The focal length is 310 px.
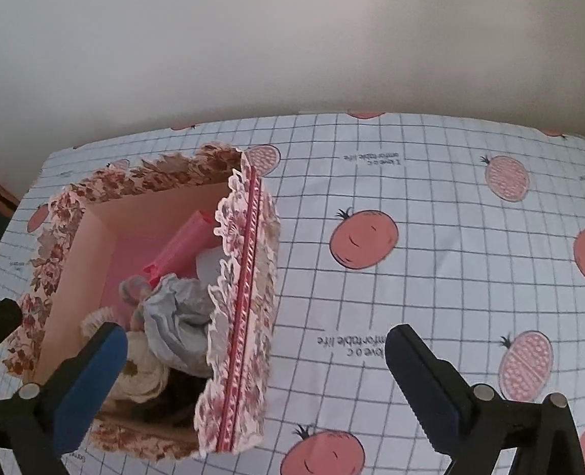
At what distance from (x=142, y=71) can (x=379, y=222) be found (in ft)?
1.505

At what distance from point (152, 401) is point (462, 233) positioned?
0.337 meters

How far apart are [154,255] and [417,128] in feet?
1.198

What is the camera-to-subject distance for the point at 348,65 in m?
0.395

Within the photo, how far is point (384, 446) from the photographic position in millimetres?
210

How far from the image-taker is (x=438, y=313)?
257 millimetres

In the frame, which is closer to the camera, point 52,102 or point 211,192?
point 211,192

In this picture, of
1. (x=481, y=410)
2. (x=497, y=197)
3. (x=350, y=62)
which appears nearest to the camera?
(x=481, y=410)

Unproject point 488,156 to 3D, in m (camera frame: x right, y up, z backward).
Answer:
(0.247, 0.098, -0.325)

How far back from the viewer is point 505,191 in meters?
0.299

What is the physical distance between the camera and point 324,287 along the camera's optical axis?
293 mm

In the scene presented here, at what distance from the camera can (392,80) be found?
40.0 centimetres

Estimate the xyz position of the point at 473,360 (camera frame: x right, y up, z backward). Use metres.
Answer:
(0.164, -0.107, -0.228)

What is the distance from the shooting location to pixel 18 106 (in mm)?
525

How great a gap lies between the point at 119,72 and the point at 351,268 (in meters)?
0.512

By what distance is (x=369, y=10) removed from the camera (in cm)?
31.3

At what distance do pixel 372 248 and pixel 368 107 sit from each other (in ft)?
0.861

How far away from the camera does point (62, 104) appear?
52.2 cm

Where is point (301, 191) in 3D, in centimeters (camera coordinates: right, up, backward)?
(1.0, 5.2, -35.4)

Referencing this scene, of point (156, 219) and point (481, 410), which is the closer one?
point (481, 410)

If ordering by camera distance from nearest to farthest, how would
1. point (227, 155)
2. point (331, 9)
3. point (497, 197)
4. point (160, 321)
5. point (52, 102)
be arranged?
point (160, 321), point (227, 155), point (497, 197), point (331, 9), point (52, 102)

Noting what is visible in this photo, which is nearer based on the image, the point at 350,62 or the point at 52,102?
the point at 350,62

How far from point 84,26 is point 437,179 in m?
0.588
